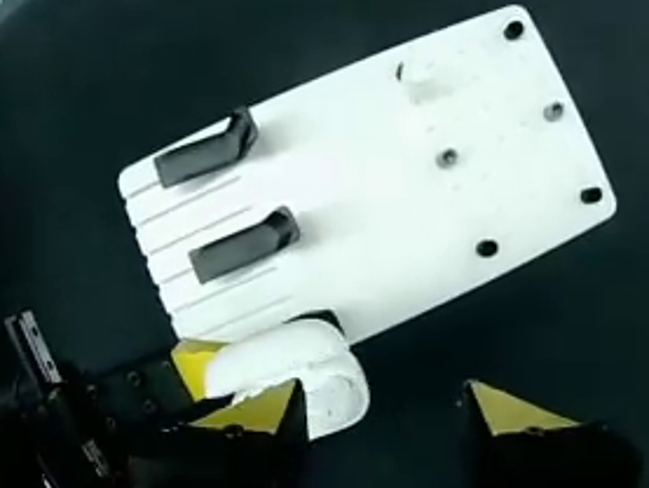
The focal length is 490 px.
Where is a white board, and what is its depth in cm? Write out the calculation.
Location: (446, 144)
Edges: (315, 79), (417, 314)
Size in the image = sqrt((417 - 315)^2 + (314 - 79)^2) = 256 px
Real size: about 16.0 cm
Distance = focal length * real size / size in the image = 490 * 16.0 / 256 = 30.6 cm
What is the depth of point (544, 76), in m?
0.32
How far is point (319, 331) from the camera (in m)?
0.15
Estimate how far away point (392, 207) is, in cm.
30.2
